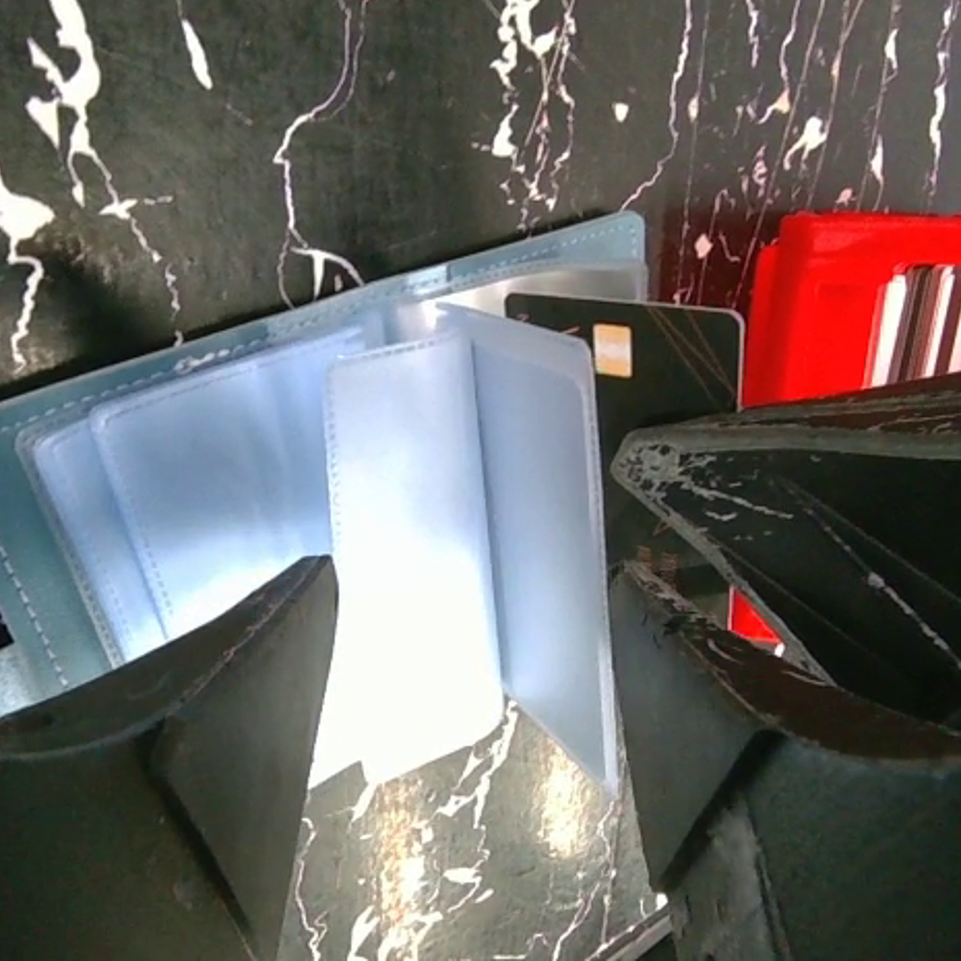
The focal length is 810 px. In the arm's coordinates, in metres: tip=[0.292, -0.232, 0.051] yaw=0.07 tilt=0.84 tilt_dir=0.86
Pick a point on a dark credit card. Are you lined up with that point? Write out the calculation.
Dark credit card: pixel (662, 352)
Spot straight below the gripper: (421, 550)
Error right in the picture ≈ 0.046 m
Error up in the picture ≈ 0.038 m
Picture right, in the arm's axes = (cos(yaw), sin(yaw)) = (cos(0.07), sin(0.07)) = (0.998, 0.070)
Picture up, in the arm's axes = (-sin(yaw), cos(yaw)) = (-0.070, 0.998)
Move = error right × picture right + error up × picture up = 0.046 × (0.998, 0.070) + 0.038 × (-0.070, 0.998) = (0.043, 0.041) m
New position = tip + move = (0.292, -0.232) + (0.043, 0.041) = (0.335, -0.191) m
Distance to move = √(0.043² + 0.041²) = 0.059 m
Lined up (within 0.02 m)? 0.059 ≥ 0.02, so no
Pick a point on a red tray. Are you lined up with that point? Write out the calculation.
Red tray: pixel (807, 300)
Spot straight below the gripper: (421, 550)
Error right in the picture ≈ 0.110 m
Error up in the picture ≈ 0.045 m
Picture right, in the arm's axes = (cos(yaw), sin(yaw)) = (cos(0.07), sin(0.07)) = (0.998, 0.070)
Picture up, in the arm's axes = (-sin(yaw), cos(yaw)) = (-0.070, 0.998)
Move = error right × picture right + error up × picture up = 0.110 × (0.998, 0.070) + 0.045 × (-0.070, 0.998) = (0.107, 0.053) m
New position = tip + move = (0.292, -0.232) + (0.107, 0.053) = (0.399, -0.179) m
Distance to move = √(0.107² + 0.053²) = 0.119 m
Lined up (within 0.02 m)? 0.119 ≥ 0.02, so no
